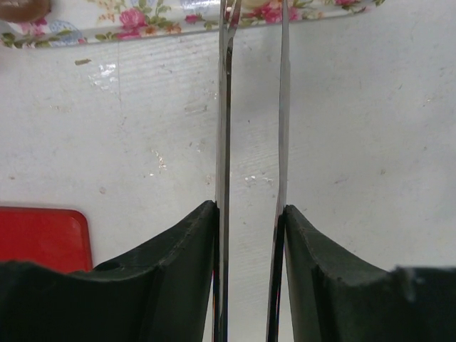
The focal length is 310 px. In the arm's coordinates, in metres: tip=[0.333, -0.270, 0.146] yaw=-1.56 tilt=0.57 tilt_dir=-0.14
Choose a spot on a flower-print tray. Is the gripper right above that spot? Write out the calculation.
Flower-print tray: at (83, 21)
Where the gripper would land: (242, 147)
Offset right in the image ≈ -0.118 m
Offset up in the image ≈ 0.099 m
Image right, in the arm's axes = (cos(yaw), sin(yaw)) = (cos(-1.56), sin(-1.56)) = (0.011, -1.000)
Image up, in the arm's axes = (-sin(yaw), cos(yaw)) = (1.000, 0.011)
Move = offset right · image right + offset up · image up = -0.118 · (0.011, -1.000) + 0.099 · (1.000, 0.011) = (0.098, 0.119) m
Goal = tip + move = (0.333, -0.270) + (0.098, 0.119) = (0.431, -0.151) m
Distance to move = √(0.098² + 0.119²) = 0.154 m
Lined up (within 0.02 m)? 0.154 ≥ 0.02, so no
